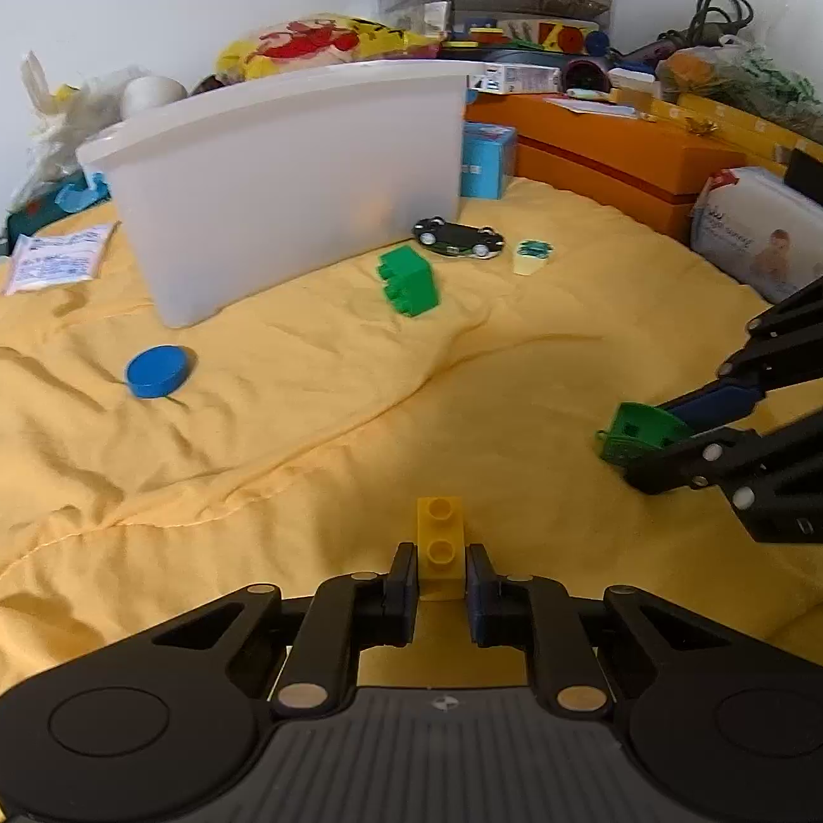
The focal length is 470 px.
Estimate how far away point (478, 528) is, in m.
0.172
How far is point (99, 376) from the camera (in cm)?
22.5
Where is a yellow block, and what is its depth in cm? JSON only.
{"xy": [439, 515], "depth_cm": 14.7}
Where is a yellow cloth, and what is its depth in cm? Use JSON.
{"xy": [94, 513], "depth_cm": 16.5}
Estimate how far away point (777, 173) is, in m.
0.301
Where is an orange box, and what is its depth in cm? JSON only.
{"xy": [650, 169], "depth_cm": 32.1}
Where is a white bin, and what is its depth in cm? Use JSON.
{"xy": [245, 187], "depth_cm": 22.7}
